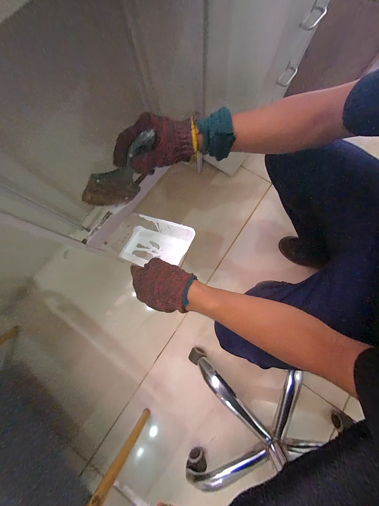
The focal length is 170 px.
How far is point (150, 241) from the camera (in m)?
0.358
